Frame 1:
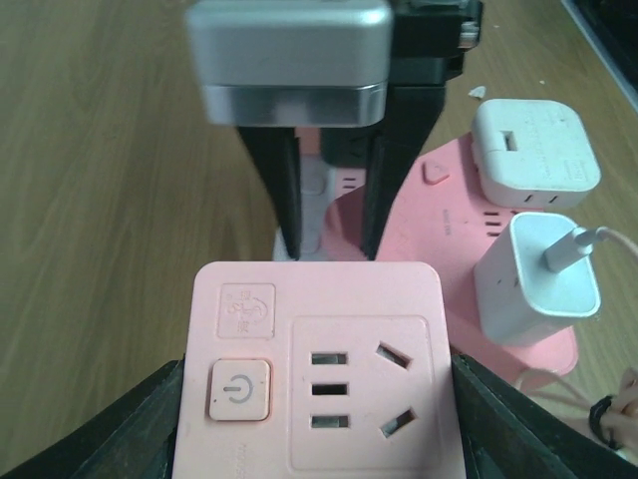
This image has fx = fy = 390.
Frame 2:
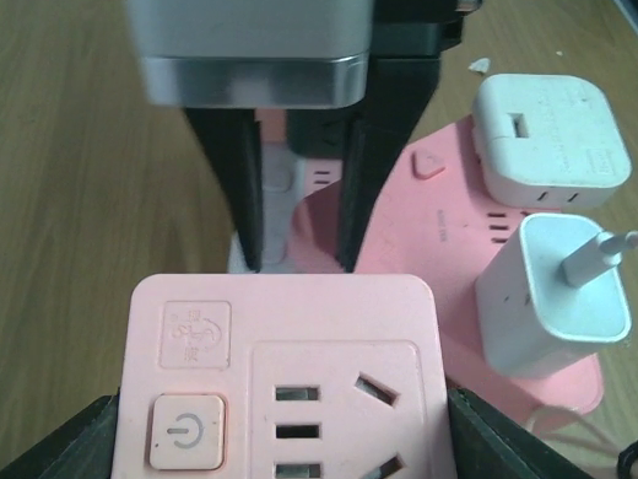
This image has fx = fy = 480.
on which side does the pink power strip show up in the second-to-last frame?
right
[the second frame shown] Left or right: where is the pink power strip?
right
